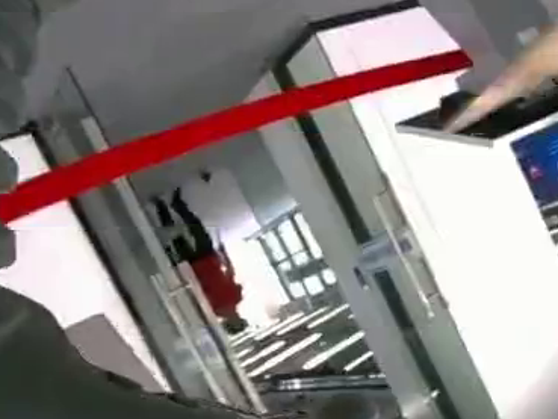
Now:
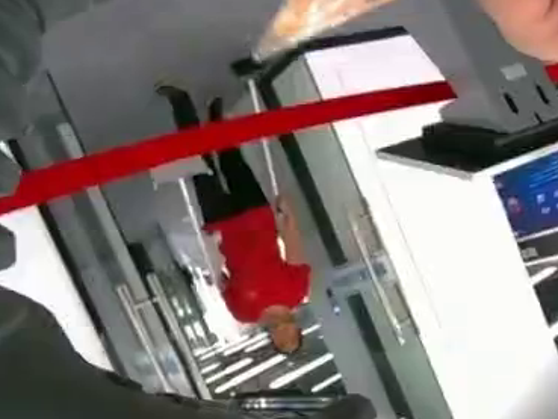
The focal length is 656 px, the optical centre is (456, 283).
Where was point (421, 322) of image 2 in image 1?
[448, 296]
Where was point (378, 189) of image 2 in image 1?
[398, 164]
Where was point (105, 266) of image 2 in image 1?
[137, 257]
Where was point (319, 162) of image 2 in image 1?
[338, 141]
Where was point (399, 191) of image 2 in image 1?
[419, 164]
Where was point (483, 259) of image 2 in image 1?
[506, 229]
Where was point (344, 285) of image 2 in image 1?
[370, 262]
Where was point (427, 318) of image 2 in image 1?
[454, 292]
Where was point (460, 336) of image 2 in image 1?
[488, 307]
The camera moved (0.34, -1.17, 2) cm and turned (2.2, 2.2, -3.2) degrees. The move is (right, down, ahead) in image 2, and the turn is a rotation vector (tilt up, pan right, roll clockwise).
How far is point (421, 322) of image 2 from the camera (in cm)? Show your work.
Match in image 1: (448, 296)
Lens distortion: small
With the camera's turn undone = (448, 296) rotated by (-2.2, -2.2, 3.2) degrees = (421, 320)
Disparity in y = 320 - 322 = -2 px, too small to triangulate
Estimated depth ~ 328.6 cm
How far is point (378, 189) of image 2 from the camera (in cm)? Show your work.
Match in image 1: (398, 164)
Lens distortion: small
With the camera's turn undone = (398, 164) rotated by (-2.2, -2.2, 3.2) degrees = (379, 186)
Disparity in y = 186 - 189 = -3 px, too small to triangulate
Estimated depth ~ 324.0 cm
